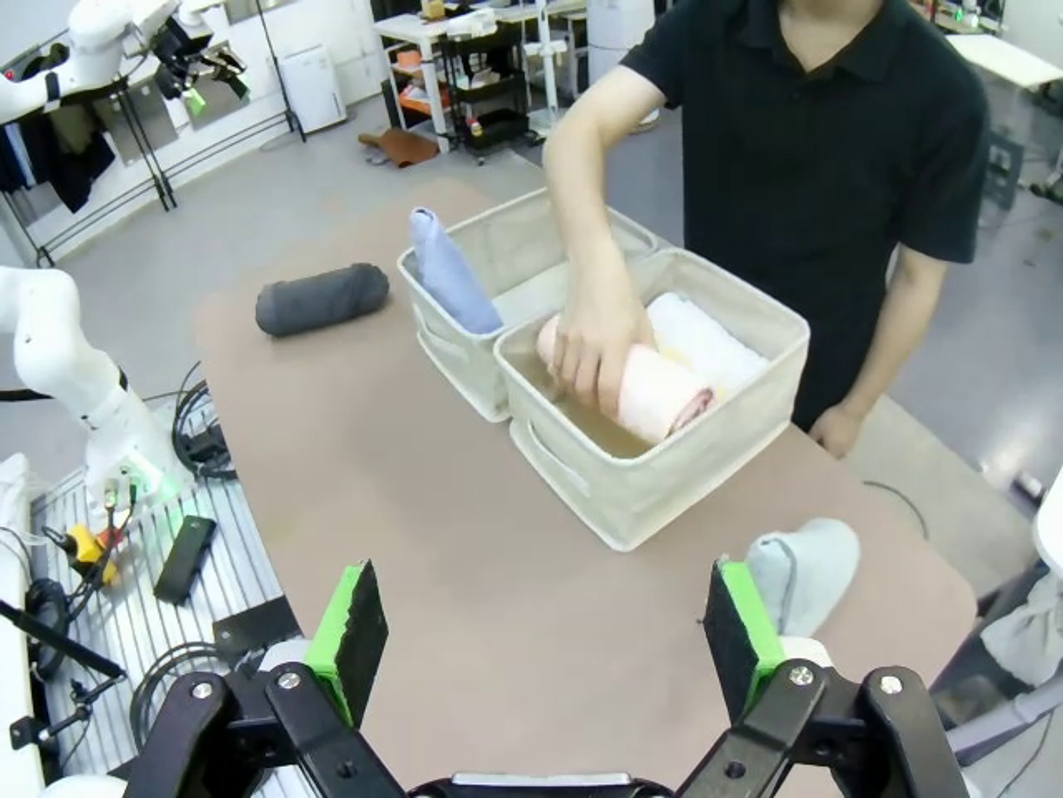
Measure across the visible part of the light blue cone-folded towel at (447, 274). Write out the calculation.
Actual span ≈ 6.0 cm
Edges: (425, 289), (465, 263)
Apparent span = sqrt((465 - 425)^2 + (289 - 263)^2) = 48 px
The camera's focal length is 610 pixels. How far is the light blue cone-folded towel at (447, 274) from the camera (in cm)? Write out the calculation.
Distance from the camera = focal length * actual span / apparent span = 610 * 6.0 / 48 = 76.2 cm
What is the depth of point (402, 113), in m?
3.280
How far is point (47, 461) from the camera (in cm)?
200.9
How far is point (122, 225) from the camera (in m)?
3.328
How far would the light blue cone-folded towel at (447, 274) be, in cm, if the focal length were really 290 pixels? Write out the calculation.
Distance from the camera = focal length * actual span / apparent span = 290 * 6.0 / 48 = 36.2 cm
